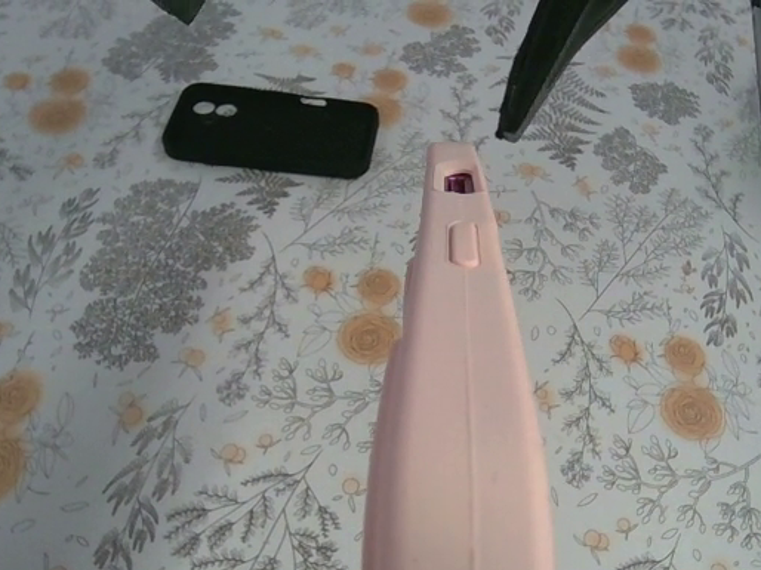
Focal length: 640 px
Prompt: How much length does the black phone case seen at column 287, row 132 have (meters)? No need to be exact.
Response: 0.15 m

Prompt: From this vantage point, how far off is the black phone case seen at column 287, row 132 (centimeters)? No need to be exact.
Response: 48 cm

